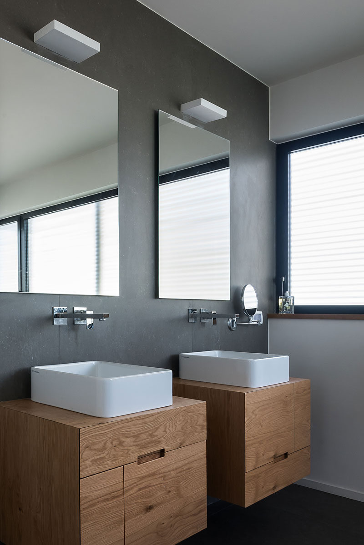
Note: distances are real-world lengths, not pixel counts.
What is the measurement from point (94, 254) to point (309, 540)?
5.54ft

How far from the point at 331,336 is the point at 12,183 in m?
2.07

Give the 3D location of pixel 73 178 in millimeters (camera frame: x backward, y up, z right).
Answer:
(-2094, 411, -474)

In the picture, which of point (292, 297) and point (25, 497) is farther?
point (292, 297)

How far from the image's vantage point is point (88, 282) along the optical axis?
6.91 feet

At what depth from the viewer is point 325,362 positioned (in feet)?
9.81

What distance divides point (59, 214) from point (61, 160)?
0.24 metres

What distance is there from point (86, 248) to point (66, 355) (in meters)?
0.47

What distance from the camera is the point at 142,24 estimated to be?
2.42 meters

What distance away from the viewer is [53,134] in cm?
203

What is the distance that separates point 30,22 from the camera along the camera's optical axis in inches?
75.7

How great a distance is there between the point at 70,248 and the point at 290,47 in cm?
184

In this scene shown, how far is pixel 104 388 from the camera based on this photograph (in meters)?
1.58

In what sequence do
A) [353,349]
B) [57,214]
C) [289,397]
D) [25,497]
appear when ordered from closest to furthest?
[25,497] < [57,214] < [289,397] < [353,349]

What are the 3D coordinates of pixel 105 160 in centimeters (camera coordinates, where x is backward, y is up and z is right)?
(-221, 52, -35)

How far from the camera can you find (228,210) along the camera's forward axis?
2.92 meters

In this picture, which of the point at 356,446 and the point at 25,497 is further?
the point at 356,446

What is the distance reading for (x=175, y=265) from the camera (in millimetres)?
2543

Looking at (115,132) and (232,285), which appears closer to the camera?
(115,132)

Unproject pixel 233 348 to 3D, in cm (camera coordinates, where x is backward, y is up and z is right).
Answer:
(-293, -47, 31)

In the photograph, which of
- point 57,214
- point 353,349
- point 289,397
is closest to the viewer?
point 57,214

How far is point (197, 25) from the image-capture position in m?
2.62

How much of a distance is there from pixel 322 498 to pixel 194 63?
104 inches
